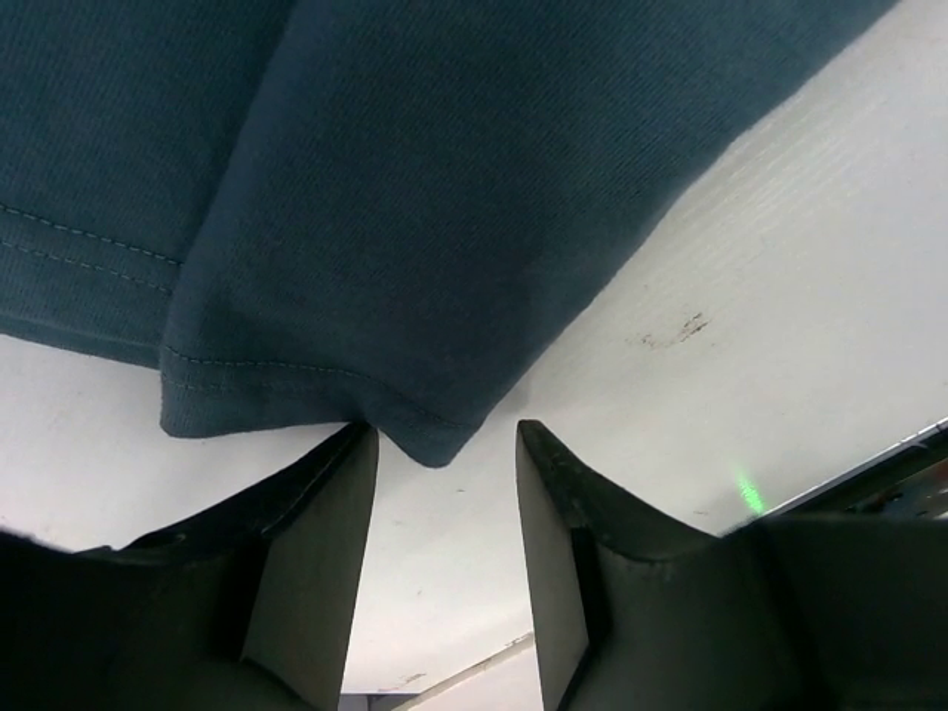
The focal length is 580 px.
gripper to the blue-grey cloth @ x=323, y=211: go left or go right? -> left
